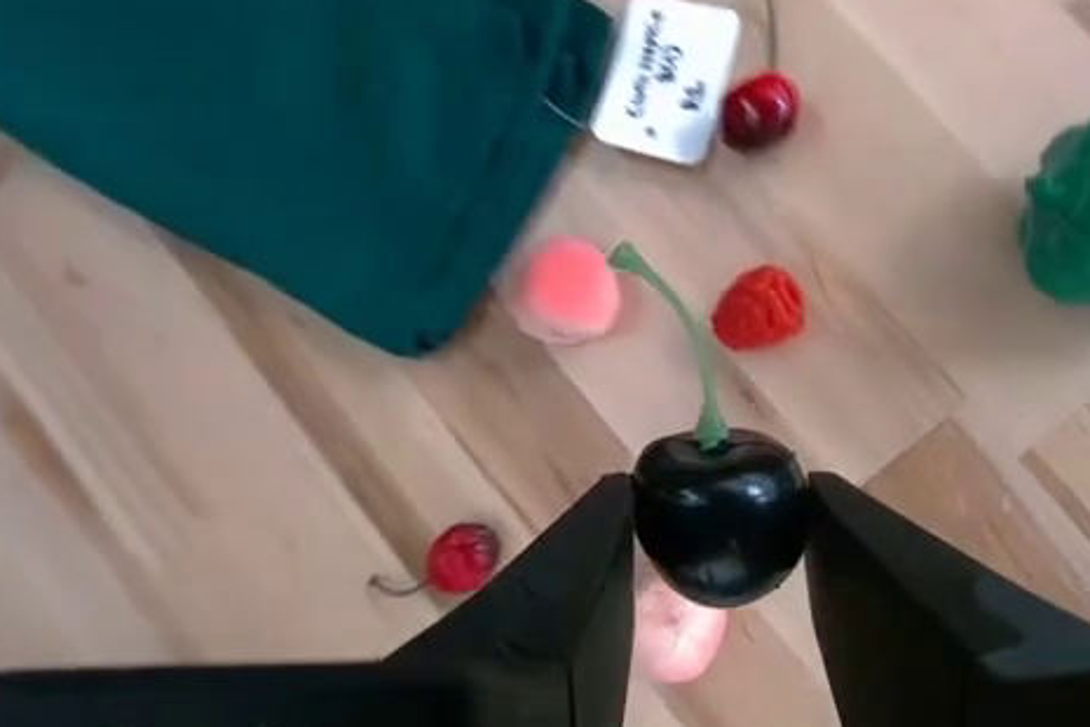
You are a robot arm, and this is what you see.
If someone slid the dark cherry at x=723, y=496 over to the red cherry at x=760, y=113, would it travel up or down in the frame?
Up.
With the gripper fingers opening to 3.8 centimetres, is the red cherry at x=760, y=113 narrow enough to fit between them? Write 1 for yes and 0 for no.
1
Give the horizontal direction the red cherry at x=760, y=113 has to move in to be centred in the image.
Left.
